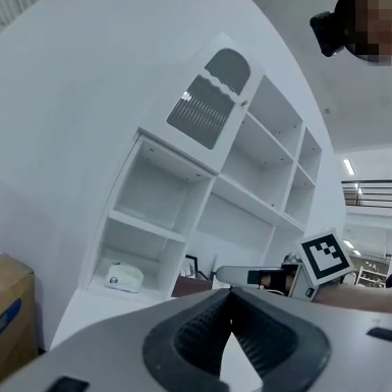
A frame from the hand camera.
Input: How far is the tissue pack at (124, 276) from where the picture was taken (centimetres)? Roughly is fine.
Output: 46 cm.
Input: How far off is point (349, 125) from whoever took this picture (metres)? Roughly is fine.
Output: 3.18 m.
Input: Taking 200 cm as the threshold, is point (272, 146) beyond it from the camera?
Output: No.
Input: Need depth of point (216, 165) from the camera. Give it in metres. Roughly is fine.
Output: 0.53 m.
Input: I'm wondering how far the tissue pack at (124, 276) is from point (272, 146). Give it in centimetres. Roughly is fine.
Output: 86 cm.
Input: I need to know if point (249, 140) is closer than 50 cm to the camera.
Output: No.
